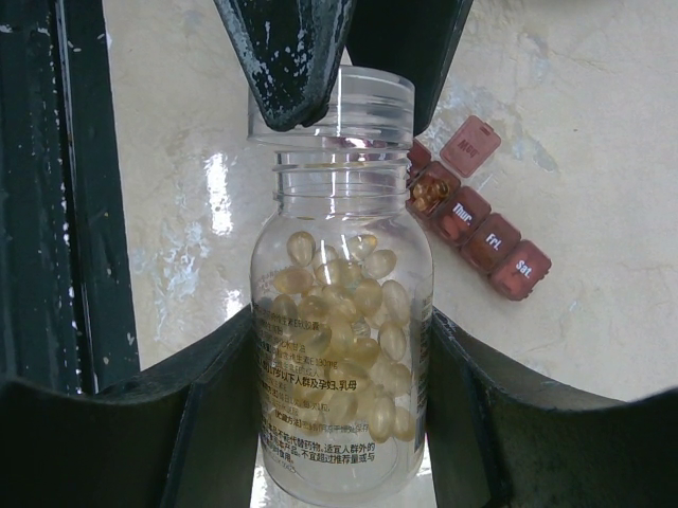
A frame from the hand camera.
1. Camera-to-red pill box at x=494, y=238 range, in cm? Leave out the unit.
29.4
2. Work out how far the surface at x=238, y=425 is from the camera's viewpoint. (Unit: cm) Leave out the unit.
10.1
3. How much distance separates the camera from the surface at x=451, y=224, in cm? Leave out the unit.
29.4
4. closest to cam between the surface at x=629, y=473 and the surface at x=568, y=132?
surface at x=629, y=473
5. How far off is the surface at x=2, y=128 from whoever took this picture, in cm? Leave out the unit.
31.6
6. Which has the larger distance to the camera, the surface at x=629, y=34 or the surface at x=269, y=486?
surface at x=629, y=34
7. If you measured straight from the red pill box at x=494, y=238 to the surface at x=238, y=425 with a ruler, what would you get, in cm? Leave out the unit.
23.9
